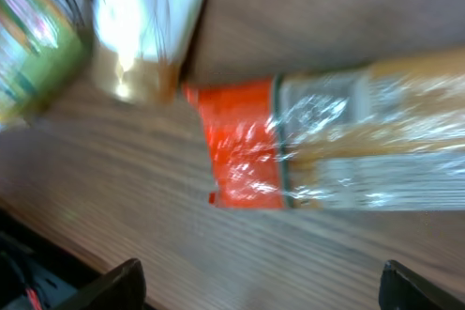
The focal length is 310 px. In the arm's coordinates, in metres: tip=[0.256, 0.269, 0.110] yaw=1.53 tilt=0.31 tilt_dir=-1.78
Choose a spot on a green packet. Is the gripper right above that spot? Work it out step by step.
Green packet: at (37, 38)
Spot straight below the gripper: (315, 155)
Offset right in the picture ≈ -0.172 m
Offset up in the picture ≈ 0.071 m
Picture right, in the arm's axes = (cos(yaw), sin(yaw)) = (cos(1.53), sin(1.53)) = (0.041, 0.999)
Picture up, in the arm's axes = (-sin(yaw), cos(yaw)) = (-0.999, 0.041)
Move = offset right × picture right + offset up × picture up = -0.172 × (0.041, 0.999) + 0.071 × (-0.999, 0.041) = (-0.078, -0.169) m
New position = tip + move = (0.256, 0.269) + (-0.078, -0.169) = (0.178, 0.100) m
Distance to move = √((-0.078)² + (-0.169)²) = 0.186 m
Lined up (within 0.02 m)? 0.186 ≥ 0.02, so no
